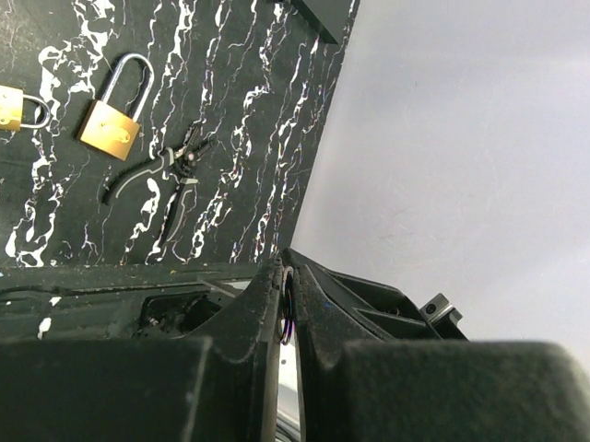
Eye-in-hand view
What distance separates the point at x=344, y=250 from the camera? [centimetres]
=> 80.5
Depth to the point at x=380, y=414, please. [centimetres]
=> 3.0
What's the camera depth reading for the point at x=4, y=141? [centimetres]
=> 35.3
What depth would a depth sensor at the camera report for the point at x=78, y=251? [centimetres]
=> 44.2
the camera and the point at x=182, y=219 less than 80 cm apart?
=> Yes.
What's the depth to the point at x=23, y=238? [centimetres]
=> 38.9
